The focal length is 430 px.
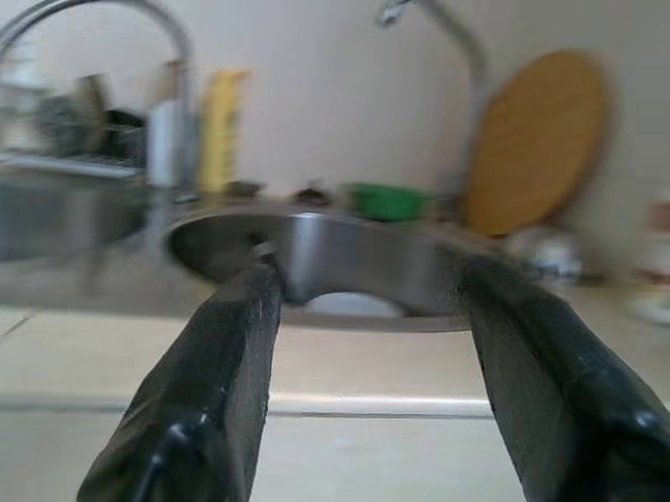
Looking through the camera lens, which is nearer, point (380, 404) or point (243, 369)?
point (243, 369)

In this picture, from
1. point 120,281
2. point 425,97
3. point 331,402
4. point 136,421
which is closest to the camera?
point 136,421

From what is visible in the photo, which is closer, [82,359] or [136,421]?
[136,421]

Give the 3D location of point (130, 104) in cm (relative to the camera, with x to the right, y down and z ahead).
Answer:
(-31.8, -21.8, 66.0)

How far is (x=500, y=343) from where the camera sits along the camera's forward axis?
0.251ft

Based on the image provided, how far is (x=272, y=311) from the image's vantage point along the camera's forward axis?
0.089m

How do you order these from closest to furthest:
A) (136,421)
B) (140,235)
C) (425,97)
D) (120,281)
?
(136,421) → (120,281) → (140,235) → (425,97)

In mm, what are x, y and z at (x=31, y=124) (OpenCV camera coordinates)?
(-434, -171, 608)

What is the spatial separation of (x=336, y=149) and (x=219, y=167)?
0.671ft

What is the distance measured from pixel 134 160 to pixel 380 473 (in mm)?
583

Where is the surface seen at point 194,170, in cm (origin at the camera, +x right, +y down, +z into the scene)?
(-20.4, -10.6, 61.4)

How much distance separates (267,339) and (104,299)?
0.811ft

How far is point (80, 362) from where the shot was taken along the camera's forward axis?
209mm

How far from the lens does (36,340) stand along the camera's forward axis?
222 millimetres

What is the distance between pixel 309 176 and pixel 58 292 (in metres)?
0.508

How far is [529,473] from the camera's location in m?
0.069

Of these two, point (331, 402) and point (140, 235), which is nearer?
point (331, 402)

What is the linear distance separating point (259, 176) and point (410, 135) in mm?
279

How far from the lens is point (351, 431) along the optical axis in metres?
0.210

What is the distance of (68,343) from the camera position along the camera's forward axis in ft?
0.730

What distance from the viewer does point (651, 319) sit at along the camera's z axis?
36.8 cm

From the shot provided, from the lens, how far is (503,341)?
0.076m

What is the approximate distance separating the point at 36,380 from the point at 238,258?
0.418 metres
